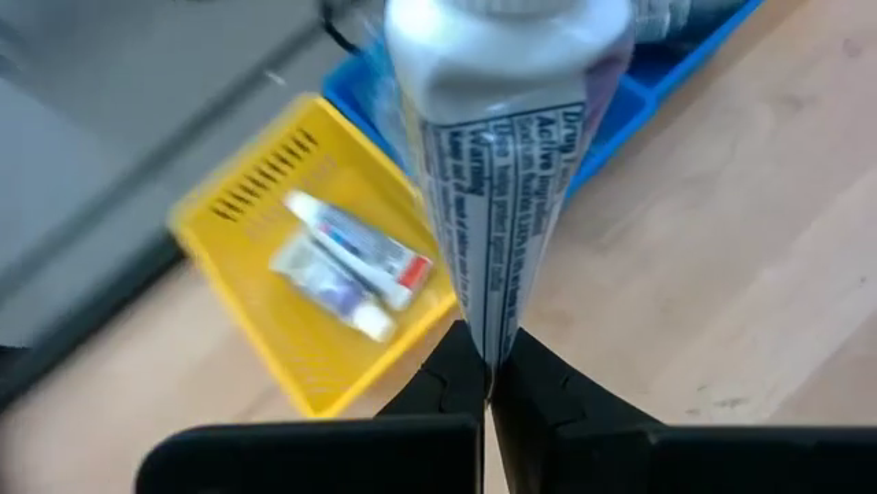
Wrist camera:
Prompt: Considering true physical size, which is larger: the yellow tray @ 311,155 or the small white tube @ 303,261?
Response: yellow tray

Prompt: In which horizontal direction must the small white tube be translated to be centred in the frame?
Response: right

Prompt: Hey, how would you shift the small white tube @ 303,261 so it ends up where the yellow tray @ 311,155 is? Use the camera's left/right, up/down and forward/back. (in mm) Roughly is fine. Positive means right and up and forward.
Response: (+4, +67, +2)

